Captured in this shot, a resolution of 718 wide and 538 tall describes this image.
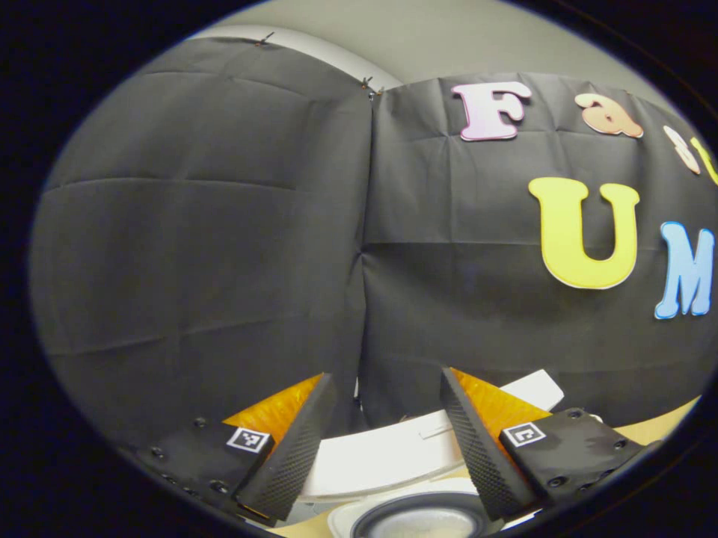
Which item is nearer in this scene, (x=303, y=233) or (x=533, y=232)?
(x=533, y=232)

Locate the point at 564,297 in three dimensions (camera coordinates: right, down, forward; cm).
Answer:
(51.4, 8.2, 43.4)

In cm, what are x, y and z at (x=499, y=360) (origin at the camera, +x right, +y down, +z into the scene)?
(38.6, 29.4, 53.8)

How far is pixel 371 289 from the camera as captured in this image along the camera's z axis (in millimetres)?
809

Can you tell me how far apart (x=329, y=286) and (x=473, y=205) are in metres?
0.517

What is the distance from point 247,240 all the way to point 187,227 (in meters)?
0.167

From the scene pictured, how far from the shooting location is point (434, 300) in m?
0.664

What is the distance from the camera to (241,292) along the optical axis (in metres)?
0.556

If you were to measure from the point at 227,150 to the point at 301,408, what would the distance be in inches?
25.84

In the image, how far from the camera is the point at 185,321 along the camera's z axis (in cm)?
44.5

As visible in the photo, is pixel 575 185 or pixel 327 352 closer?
pixel 575 185

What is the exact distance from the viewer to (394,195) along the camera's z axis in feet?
2.549

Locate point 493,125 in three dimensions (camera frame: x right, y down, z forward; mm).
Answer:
(419, -538, 546)

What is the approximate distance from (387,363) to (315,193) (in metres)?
0.682

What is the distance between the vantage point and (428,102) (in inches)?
27.23

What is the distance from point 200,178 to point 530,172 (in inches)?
34.08

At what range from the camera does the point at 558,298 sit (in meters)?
0.444

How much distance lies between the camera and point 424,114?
0.707m

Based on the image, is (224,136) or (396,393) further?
(396,393)

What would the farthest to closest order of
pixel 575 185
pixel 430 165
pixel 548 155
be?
pixel 430 165
pixel 548 155
pixel 575 185

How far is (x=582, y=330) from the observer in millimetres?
393

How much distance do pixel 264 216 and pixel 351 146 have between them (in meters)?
0.456

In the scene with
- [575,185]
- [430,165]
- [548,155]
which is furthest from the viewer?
[430,165]
